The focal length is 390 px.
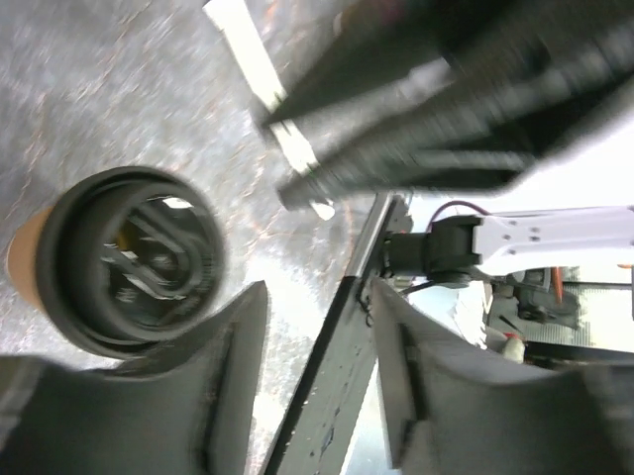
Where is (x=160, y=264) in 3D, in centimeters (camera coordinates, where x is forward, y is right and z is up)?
(17.2, -7.2, -1.1)

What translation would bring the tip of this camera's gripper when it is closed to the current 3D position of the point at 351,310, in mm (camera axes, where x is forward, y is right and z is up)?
(346, 38, -72)

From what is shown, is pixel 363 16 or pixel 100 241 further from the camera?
pixel 100 241

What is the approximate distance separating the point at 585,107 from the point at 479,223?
38.0 centimetres

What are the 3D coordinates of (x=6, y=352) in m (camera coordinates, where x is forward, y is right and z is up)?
(0.209, -0.172, -0.062)

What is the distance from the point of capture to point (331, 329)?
46.5 cm

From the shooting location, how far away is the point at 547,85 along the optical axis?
8.9 cm

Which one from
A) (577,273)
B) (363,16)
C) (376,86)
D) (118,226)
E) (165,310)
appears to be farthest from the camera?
(577,273)

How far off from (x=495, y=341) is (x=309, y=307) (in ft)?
4.200

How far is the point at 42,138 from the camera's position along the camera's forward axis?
0.741 feet

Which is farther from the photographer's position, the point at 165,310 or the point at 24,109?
the point at 24,109

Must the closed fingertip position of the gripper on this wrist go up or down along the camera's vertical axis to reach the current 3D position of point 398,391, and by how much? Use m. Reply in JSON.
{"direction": "down", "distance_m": 0.020}

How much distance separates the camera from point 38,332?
221 millimetres

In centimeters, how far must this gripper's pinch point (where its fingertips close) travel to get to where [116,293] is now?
8.3

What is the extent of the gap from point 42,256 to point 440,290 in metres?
0.714

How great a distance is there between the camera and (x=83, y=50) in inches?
9.67

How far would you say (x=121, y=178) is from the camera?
6.61 inches

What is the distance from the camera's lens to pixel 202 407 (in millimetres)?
71

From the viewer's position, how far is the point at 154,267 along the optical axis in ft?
0.562

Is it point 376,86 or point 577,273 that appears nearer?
point 376,86

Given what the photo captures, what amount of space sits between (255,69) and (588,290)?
4.658 m

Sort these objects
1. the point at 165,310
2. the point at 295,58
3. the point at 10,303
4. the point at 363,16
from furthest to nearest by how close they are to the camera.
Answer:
1. the point at 295,58
2. the point at 10,303
3. the point at 165,310
4. the point at 363,16

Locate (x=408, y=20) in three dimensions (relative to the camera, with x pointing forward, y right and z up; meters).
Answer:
(0.117, 0.026, 0.066)

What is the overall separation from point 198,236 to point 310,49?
1.125ft

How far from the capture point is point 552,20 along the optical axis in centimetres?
7.9

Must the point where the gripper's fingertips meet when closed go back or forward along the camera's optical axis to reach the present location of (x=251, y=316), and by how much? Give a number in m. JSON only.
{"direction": "back", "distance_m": 0.033}

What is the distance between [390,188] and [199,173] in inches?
8.78
